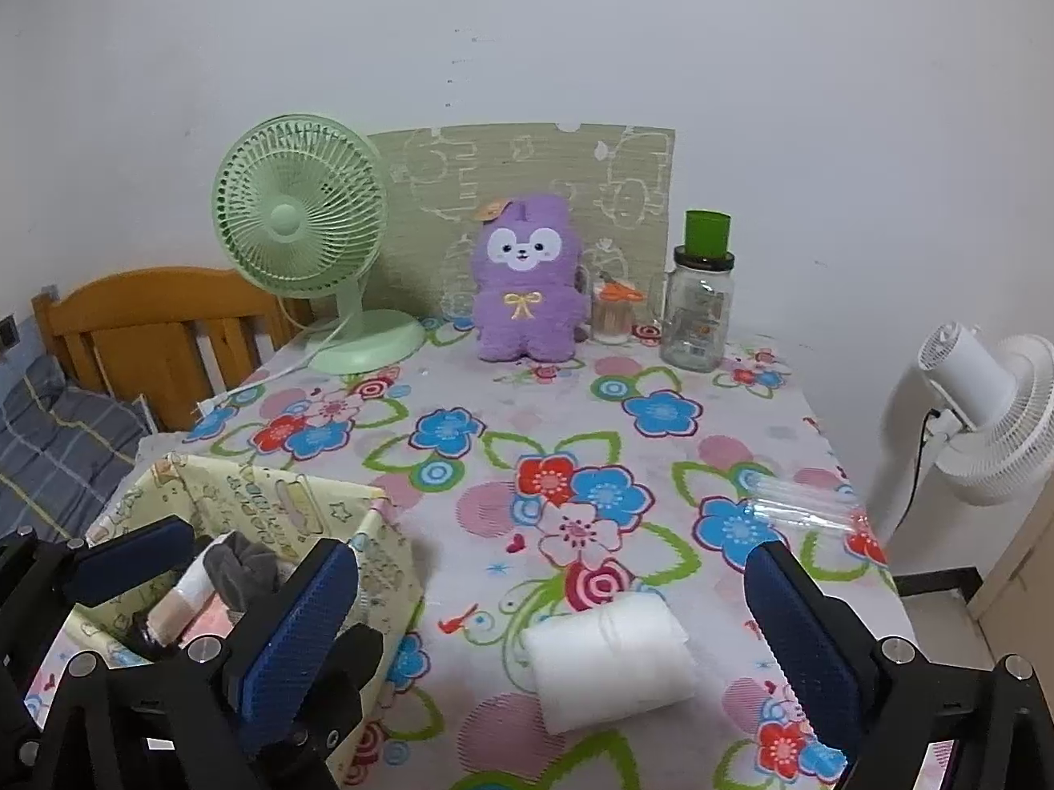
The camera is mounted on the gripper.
Question: Would the purple plush have to shift right in the image to move horizontally toward the green fan?
Answer: No

Question: Which vertical line of a 3x3 composition grid lies farther from the green fan: right or left?
Answer: Right

